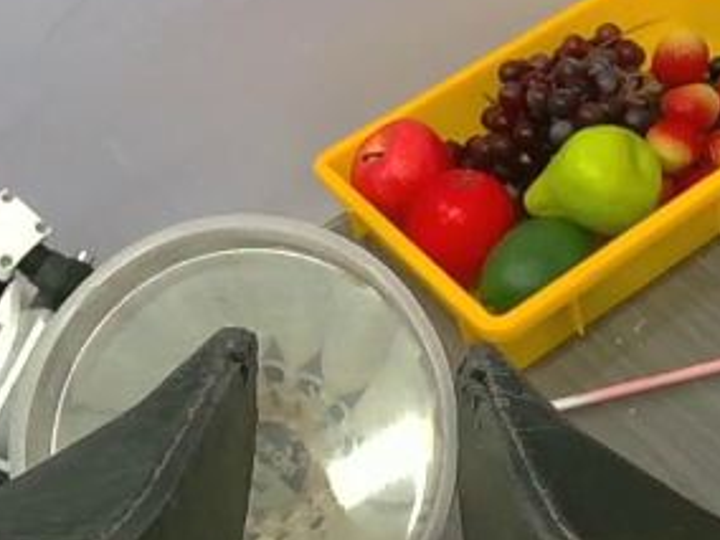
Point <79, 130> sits 0.741 m from the camera.
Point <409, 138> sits 0.724 m from the camera.
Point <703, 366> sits 0.594 m from the camera.
